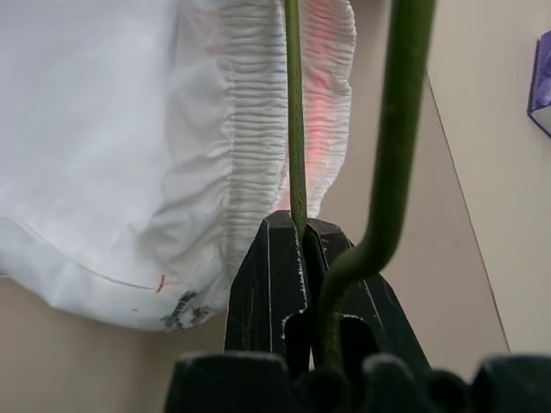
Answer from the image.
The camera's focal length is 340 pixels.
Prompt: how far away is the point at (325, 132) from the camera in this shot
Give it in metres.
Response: 0.121 metres

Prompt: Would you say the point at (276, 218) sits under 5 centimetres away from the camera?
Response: no

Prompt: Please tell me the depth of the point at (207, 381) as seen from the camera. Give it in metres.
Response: 0.049 metres

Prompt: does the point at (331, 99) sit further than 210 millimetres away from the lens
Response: no

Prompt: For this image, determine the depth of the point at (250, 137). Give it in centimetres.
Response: 10.5 centimetres

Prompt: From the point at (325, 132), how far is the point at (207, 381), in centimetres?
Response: 9.3 centimetres

